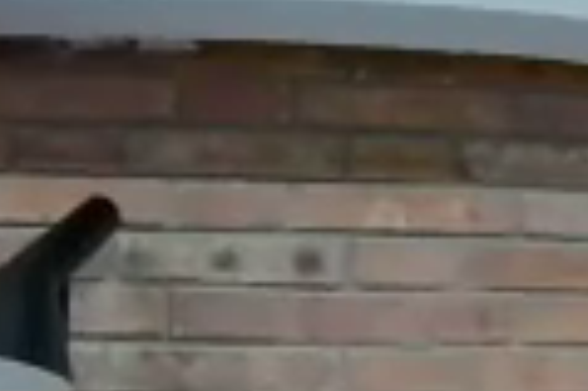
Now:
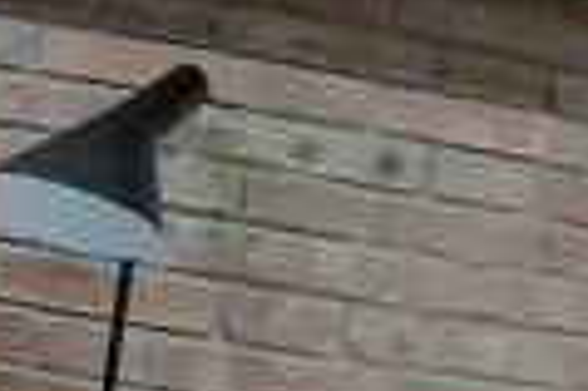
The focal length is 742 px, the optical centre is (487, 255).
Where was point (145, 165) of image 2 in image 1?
[53, 309]
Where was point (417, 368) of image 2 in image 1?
out of view
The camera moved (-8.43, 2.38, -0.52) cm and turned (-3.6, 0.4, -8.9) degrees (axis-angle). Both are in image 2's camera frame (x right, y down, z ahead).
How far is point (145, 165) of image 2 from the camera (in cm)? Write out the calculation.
Same point in image 1: (53, 309)
Lens distortion: too large to triangulate
Estimated depth ≈ 53.1 cm
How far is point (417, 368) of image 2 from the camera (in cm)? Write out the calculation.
Same point in image 1: out of view, so can't triangulate
Estimated depth ≈ 75.1 cm
